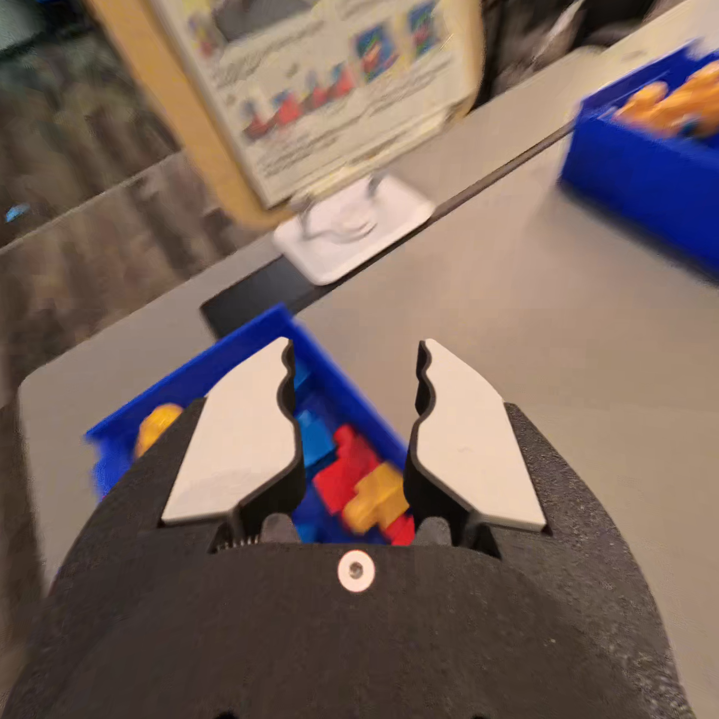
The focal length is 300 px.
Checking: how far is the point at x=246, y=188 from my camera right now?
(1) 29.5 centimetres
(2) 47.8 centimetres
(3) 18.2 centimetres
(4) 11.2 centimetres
1
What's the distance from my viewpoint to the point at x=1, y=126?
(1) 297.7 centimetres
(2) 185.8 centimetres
1
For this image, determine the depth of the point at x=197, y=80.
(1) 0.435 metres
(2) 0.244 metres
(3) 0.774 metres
2
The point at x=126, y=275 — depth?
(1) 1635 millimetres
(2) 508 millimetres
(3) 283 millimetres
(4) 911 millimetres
1
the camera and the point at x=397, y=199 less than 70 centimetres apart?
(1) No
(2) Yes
2
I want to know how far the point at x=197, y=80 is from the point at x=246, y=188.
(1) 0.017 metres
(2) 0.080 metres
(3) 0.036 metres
2
